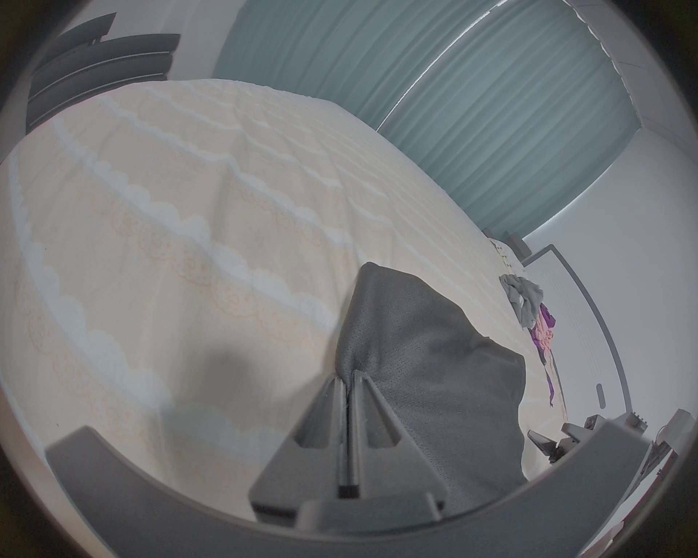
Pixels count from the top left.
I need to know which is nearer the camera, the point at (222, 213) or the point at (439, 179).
point at (222, 213)
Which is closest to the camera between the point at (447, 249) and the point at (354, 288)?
point at (354, 288)
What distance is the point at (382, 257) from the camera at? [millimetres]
184
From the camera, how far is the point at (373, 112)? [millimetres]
1087
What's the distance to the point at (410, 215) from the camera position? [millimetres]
317
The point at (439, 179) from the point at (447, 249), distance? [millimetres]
1355
